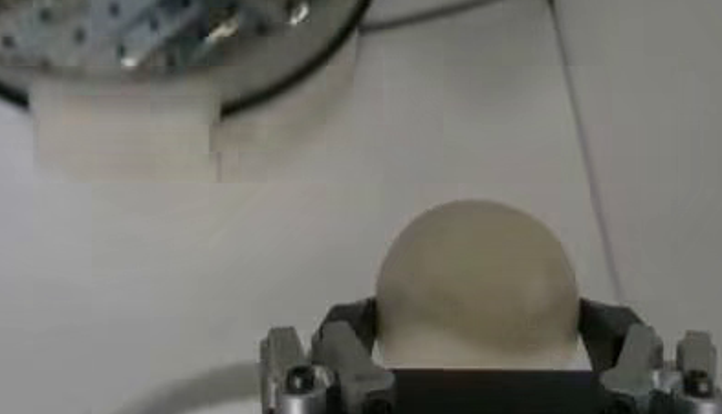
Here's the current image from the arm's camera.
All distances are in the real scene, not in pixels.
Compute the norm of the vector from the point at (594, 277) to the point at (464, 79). 21cm.
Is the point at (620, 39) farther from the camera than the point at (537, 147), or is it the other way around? The point at (537, 147).
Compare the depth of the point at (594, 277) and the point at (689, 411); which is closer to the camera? The point at (689, 411).
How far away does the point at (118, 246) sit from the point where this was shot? 49cm.
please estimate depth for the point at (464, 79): 54cm.
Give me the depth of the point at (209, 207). 50cm.
